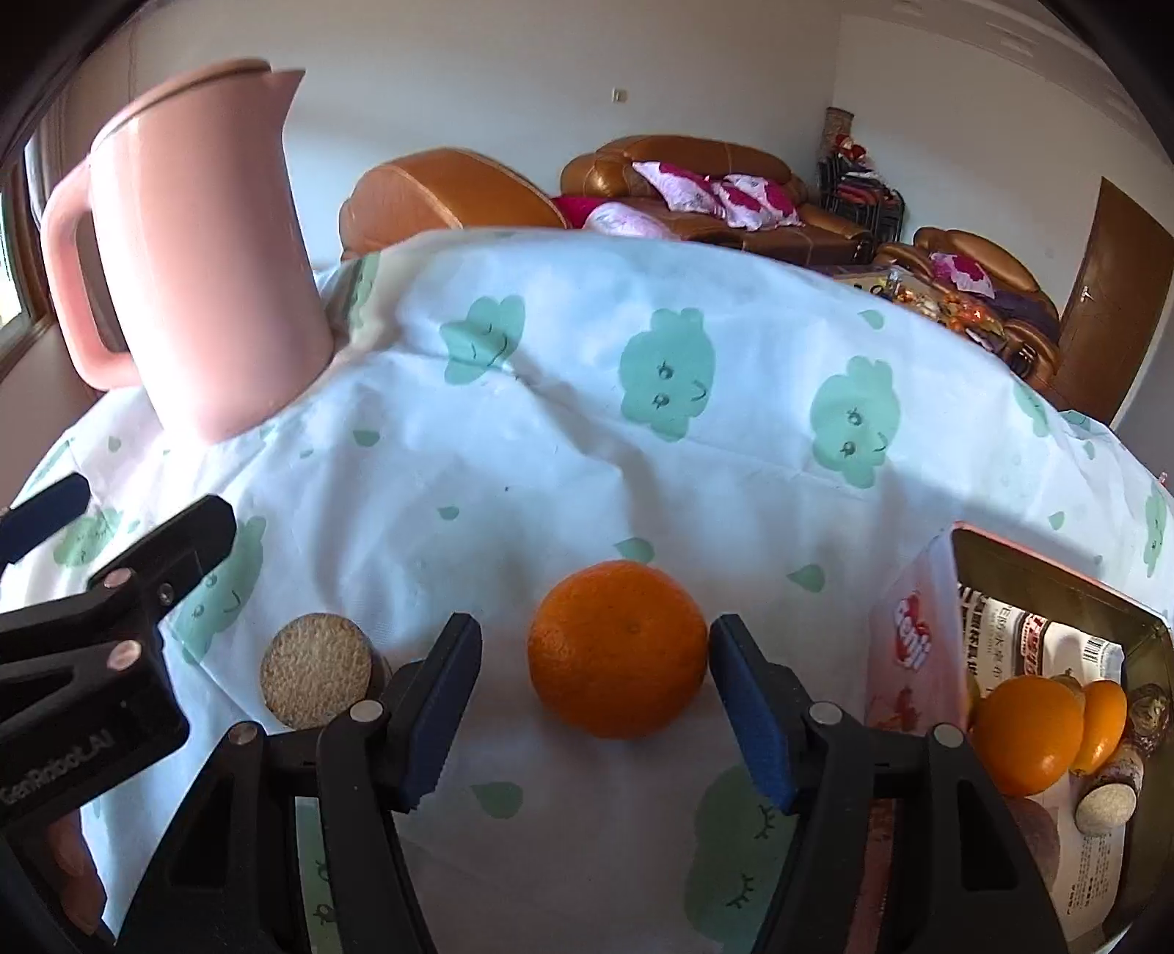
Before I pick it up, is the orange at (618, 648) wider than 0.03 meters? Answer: Yes.
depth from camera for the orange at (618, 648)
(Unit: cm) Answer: 10 centimeters.
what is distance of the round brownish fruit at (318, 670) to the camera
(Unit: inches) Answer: 4 inches.
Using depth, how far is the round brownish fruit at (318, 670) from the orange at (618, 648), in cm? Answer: 8 centimeters.
